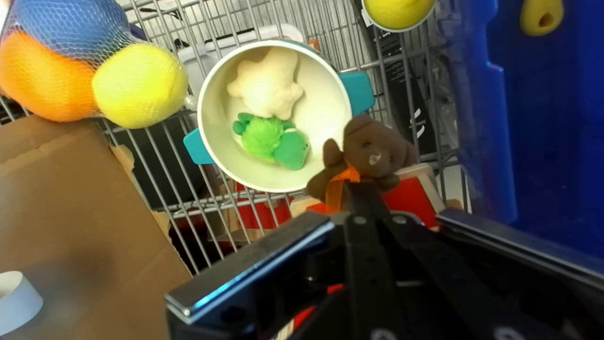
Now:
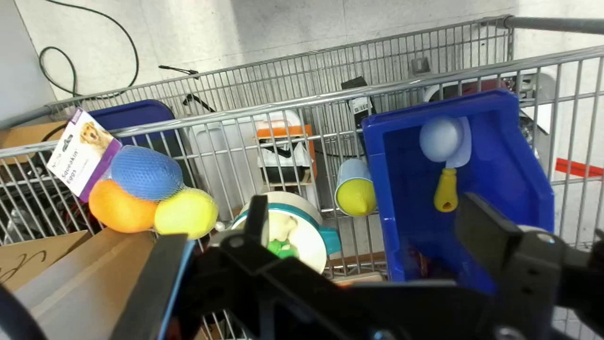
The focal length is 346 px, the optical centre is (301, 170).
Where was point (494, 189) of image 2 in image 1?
out of view
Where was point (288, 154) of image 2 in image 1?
hidden
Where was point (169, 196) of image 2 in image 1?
[110, 53]
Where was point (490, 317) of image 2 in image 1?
on the gripper
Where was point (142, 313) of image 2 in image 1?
on the gripper
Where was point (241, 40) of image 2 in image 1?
out of view
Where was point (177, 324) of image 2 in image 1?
on the gripper
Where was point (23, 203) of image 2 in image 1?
out of view
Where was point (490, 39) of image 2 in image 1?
out of view
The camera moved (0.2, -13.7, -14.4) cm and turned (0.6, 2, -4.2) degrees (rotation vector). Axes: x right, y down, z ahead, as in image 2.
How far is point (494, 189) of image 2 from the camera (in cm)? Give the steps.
Same point in image 1: out of view, so can't triangulate
Depth by eye: about 36.7 cm
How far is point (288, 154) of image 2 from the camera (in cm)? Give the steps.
Same point in image 1: hidden, so can't triangulate
Depth by eye: about 82.1 cm
